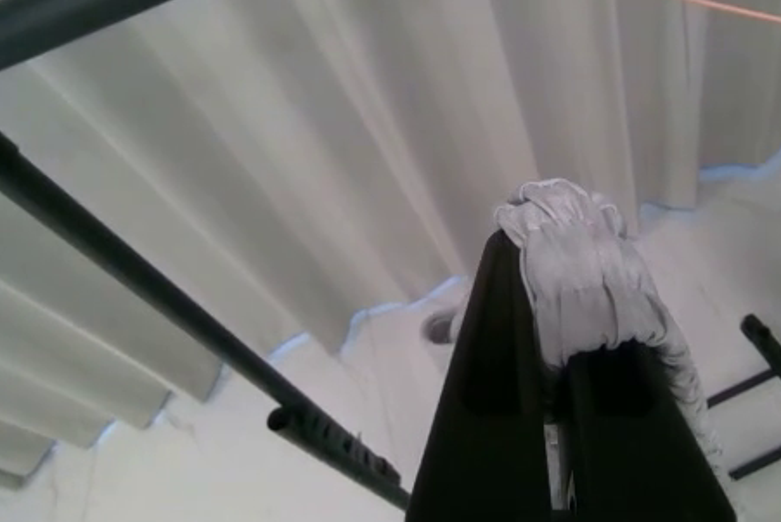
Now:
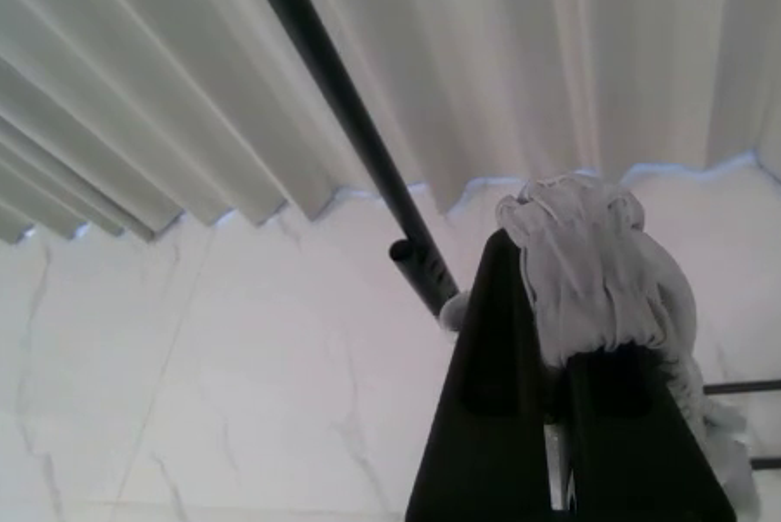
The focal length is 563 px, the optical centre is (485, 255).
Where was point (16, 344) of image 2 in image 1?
out of view
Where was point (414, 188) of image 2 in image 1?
[295, 341]
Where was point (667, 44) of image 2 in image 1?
[485, 150]
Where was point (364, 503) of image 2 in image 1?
out of view
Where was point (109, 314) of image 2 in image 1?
out of view
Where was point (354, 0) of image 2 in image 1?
[187, 189]
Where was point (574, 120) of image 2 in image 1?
[429, 235]
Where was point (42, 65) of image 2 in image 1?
out of view
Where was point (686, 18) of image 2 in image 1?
[493, 126]
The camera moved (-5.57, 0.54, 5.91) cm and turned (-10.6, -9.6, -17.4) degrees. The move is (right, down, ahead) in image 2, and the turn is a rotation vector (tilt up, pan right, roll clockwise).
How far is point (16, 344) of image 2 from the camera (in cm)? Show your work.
In image 1: out of view, so can't triangulate
Estimated depth ≈ 158.8 cm
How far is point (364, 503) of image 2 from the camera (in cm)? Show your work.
In image 1: out of view, so can't triangulate
Estimated depth ≈ 115.9 cm
